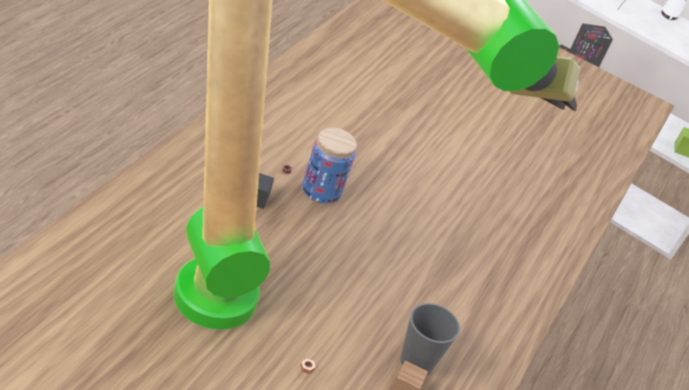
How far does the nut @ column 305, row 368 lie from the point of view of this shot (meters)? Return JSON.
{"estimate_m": 1.5}
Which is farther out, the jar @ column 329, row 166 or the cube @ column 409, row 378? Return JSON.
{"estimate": "jar"}
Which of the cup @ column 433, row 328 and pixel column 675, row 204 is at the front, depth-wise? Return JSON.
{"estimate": "cup @ column 433, row 328"}
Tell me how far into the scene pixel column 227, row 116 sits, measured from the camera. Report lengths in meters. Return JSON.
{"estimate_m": 1.3}
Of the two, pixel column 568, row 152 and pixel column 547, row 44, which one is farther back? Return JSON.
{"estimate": "pixel column 568, row 152"}
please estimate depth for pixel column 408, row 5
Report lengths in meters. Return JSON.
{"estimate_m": 1.2}
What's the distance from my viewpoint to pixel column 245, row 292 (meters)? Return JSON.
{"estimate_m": 1.5}
